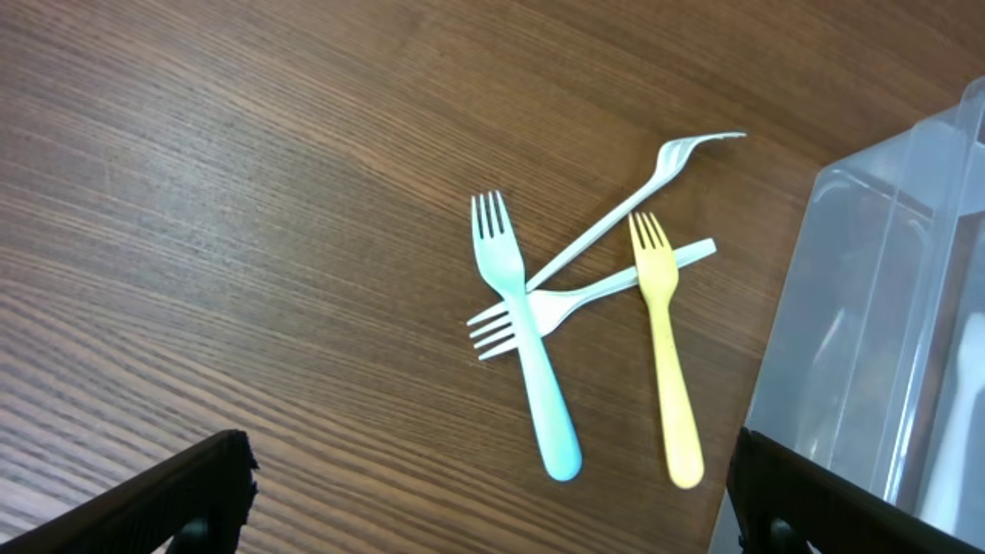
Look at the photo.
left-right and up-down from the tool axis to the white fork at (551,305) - Right: 3.2 cm and down: 6.1 cm.
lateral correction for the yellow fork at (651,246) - Right.
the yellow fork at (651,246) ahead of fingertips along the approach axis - 19.9 cm.
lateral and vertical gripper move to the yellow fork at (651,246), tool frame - Right: 9.3 cm and down: 4.0 cm.
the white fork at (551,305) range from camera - 27.2 cm.
